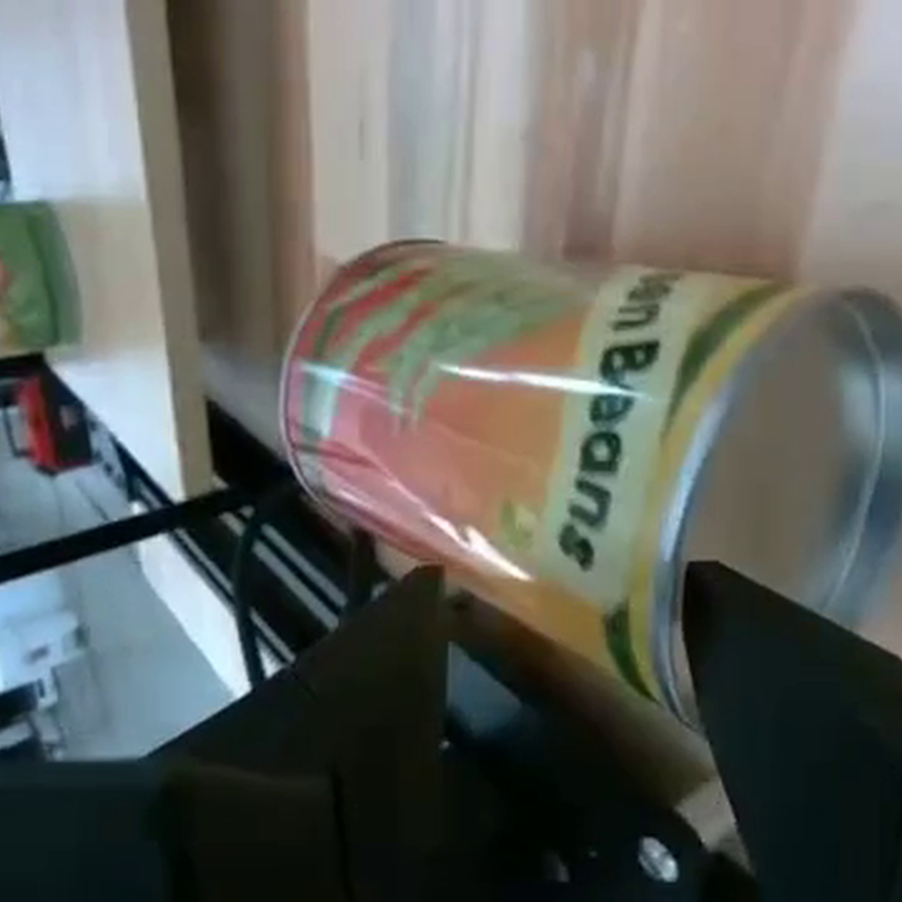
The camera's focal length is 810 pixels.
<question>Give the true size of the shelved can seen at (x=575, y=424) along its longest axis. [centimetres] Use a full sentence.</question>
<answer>The longest measurement of the shelved can seen at (x=575, y=424) is around 11.1 centimetres.</answer>
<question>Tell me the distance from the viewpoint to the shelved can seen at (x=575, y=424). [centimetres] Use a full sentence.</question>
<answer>The range from the camera to the shelved can seen at (x=575, y=424) is 10.9 centimetres.</answer>
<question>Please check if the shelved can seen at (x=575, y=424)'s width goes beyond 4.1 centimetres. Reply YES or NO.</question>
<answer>YES</answer>
